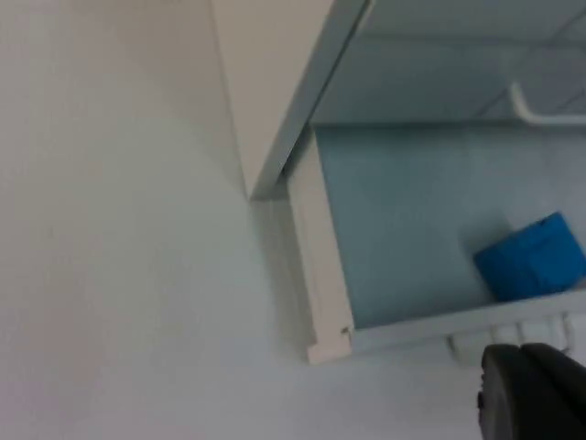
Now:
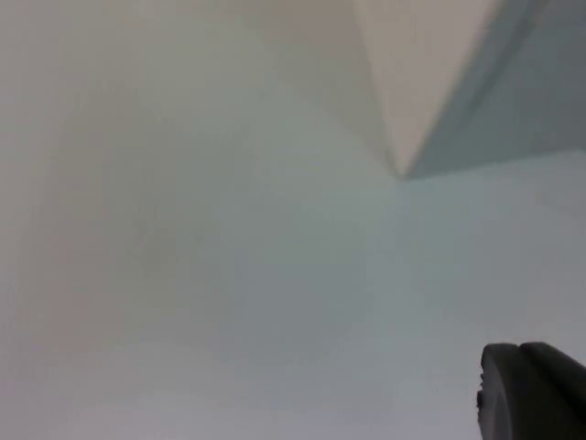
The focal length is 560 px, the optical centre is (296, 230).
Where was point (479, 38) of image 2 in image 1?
[322, 38]
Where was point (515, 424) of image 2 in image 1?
on the gripper
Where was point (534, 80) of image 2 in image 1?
[360, 99]
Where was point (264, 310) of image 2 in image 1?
[122, 302]
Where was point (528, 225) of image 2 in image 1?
[357, 244]
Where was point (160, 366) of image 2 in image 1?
[7, 351]
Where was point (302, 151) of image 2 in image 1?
[170, 168]
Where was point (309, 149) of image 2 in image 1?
[176, 167]
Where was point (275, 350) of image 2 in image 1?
[131, 340]
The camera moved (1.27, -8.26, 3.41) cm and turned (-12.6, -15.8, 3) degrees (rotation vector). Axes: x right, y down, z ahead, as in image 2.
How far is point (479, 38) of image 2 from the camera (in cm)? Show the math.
Same point in image 1: (322, 38)
Lens distortion: small
With the camera's turn undone = (322, 38) rotated by (12.6, 15.8, -3) degrees = (480, -136)
Disparity in y = -136 − 38 = -174 px
Pixels from centre = -136 − 230 = -366 px
Depth = (focal length × move down − pixels from centre × move ahead) ÷ disparity = (560 × (-8.26) − (-366) × 3.41) ÷ (-174) = (-4625.6 − (-1248.06)) ÷ (-174) = -3377.54 ÷ (-174) = 19.4 cm
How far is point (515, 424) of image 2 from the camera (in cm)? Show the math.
Same point in image 1: it moves with the camera, so can't triangulate
Estimated depth ≈ 8.8 cm
